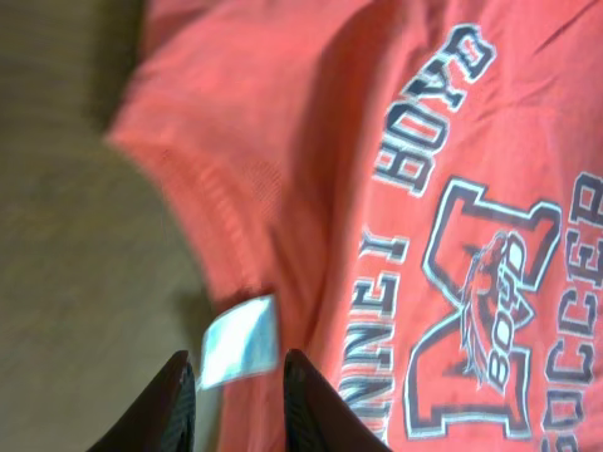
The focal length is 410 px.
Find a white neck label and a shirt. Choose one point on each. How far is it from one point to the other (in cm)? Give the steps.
White neck label: at (239, 339), depth ≈ 16.8 cm
Shirt: at (317, 139), depth ≈ 17.9 cm
Gap across the image ≈ 9.1 cm
Depth gap = 17.9 - 16.8 = 1.1 cm
Straight-line distance = sqrt(gap across the image^2 + depth gap^2) = sqrt(9.1^2 + 1.1^2) = 9.2 cm
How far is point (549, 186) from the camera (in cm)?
25.3
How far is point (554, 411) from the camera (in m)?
0.278
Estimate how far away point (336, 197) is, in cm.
17.6
